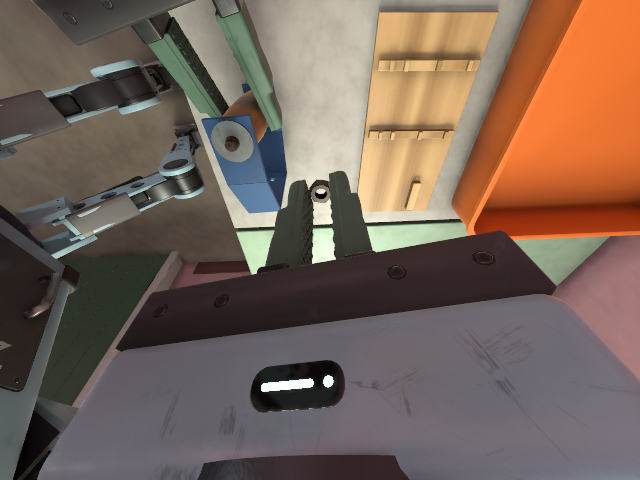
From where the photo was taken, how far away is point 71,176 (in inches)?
44.35

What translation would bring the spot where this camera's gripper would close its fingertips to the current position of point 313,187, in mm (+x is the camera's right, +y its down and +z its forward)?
(-5, 0, -7)

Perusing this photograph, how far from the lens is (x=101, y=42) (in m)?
0.800

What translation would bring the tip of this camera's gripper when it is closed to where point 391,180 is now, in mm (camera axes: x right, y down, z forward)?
(90, -43, 142)

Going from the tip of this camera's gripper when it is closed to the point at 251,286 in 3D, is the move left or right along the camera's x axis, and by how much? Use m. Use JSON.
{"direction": "left", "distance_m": 0.021}

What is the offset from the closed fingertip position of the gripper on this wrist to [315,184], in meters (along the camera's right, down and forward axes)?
(-0.003, -0.002, -0.007)

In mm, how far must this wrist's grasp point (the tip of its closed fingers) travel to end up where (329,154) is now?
142

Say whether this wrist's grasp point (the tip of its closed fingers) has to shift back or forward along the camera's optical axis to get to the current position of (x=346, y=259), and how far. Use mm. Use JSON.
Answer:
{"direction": "back", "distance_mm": 82}

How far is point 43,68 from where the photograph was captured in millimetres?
845

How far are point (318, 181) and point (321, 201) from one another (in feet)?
0.043

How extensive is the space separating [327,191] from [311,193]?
0.010 metres

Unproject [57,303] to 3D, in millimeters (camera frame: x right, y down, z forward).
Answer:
(-465, 112, 407)

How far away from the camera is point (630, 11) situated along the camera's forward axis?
7.61 inches

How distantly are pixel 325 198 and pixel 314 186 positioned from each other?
0.036 ft

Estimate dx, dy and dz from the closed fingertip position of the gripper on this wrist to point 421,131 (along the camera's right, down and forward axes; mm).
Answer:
(107, -83, 95)

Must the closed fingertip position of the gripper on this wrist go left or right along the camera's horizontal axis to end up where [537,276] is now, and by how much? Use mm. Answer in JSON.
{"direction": "right", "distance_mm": 46}

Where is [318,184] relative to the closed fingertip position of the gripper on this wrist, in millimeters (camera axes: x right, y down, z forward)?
(-1, -2, -8)

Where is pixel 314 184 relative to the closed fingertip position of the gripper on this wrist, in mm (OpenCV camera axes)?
(-4, -2, -6)

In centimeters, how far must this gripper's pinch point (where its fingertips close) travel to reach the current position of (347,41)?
15.7

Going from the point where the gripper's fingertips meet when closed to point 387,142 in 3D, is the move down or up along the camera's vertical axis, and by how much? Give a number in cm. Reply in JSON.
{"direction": "up", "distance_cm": 7.7}
